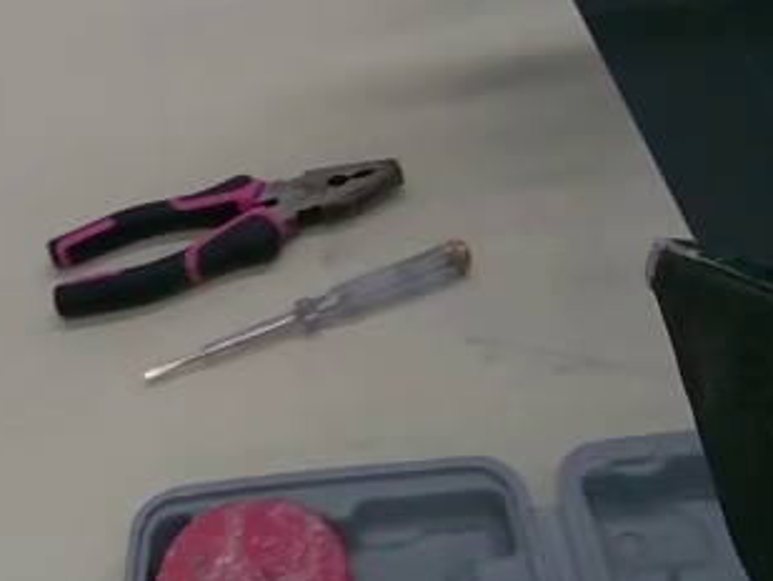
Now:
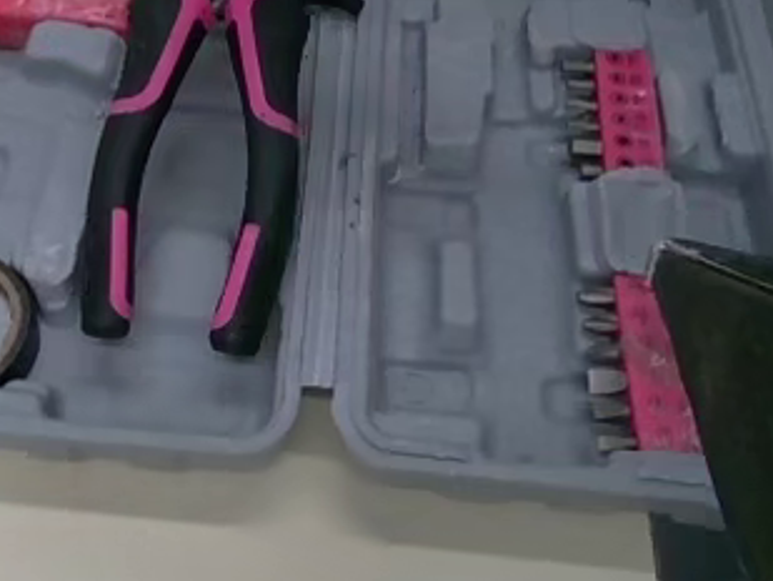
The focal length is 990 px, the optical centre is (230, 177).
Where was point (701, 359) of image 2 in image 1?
on the gripper
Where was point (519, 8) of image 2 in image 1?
hidden
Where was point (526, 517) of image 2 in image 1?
out of view
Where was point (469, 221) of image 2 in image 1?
out of view
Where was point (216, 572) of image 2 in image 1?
out of view
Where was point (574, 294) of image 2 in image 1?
out of view
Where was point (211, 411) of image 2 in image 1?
out of view
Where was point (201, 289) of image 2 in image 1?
out of view
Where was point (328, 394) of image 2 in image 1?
out of view
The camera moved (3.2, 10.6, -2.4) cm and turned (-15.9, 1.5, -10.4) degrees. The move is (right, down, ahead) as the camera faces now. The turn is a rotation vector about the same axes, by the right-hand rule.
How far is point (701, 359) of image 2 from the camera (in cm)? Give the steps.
Same point in image 1: it moves with the camera, so can't triangulate
Depth ≈ 9.4 cm
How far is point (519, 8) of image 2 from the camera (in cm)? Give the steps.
Same point in image 1: hidden, so can't triangulate
Depth ≈ 31.3 cm
